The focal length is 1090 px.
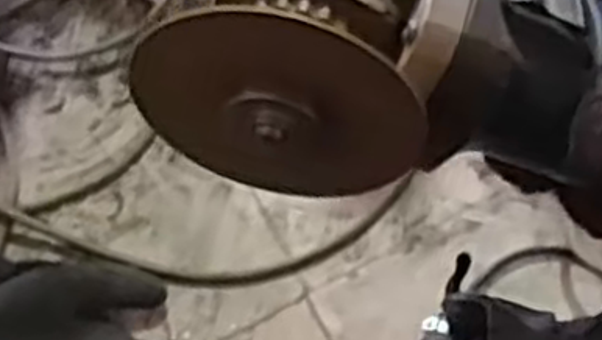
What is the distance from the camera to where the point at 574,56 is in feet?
1.063

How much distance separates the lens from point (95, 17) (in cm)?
91.8

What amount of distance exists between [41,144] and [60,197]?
47 mm

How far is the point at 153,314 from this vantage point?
2.666 feet

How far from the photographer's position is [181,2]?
3.030 feet

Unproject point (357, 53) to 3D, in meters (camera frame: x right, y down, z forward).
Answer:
(0.015, -0.030, 0.285)

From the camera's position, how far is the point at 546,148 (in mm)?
344

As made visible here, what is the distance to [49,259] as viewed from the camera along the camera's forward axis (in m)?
0.842

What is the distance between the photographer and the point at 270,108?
0.996 ft

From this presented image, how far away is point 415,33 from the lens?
0.307m

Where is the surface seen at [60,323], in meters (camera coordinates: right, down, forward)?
(-0.173, 0.111, 0.798)

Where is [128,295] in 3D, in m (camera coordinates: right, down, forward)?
(-0.126, 0.092, 0.807)

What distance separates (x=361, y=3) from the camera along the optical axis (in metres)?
0.313
